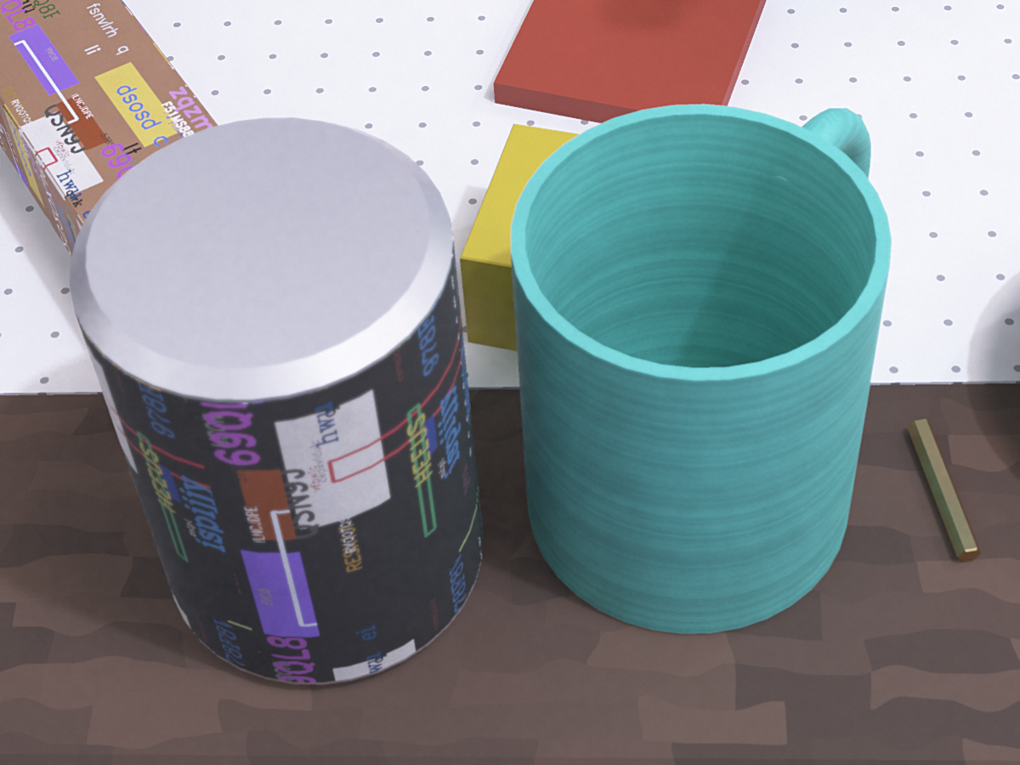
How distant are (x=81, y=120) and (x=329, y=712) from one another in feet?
0.57

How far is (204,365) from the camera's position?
13.15 inches

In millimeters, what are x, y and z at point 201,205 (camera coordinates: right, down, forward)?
(-60, -34, 360)

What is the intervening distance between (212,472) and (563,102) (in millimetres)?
211

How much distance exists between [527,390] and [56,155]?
0.16m

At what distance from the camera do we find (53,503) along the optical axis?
0.45m

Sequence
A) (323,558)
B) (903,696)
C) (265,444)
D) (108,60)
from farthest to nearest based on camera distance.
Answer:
(108,60) > (903,696) > (323,558) > (265,444)

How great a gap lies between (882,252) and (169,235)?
0.14 meters

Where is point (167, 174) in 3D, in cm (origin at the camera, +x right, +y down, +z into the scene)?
(-6.8, -4.1, 36.6)

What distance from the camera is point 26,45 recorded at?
1.655 ft

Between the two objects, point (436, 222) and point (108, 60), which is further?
point (108, 60)

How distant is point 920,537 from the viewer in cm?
43.5

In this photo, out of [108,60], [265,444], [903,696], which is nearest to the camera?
[265,444]

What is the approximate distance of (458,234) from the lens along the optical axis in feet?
1.65

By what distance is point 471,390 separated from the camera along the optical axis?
0.47 m

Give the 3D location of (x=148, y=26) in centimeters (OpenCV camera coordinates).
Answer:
(-11.0, -10.8, 56.4)

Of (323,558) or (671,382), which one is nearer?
(671,382)

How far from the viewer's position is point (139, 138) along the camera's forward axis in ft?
1.57

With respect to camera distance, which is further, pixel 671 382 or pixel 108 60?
pixel 108 60

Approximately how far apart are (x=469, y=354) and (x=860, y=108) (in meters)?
0.14

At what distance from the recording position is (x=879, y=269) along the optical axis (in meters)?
0.36

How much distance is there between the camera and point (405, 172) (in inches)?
14.29

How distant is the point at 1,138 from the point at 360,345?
0.23m
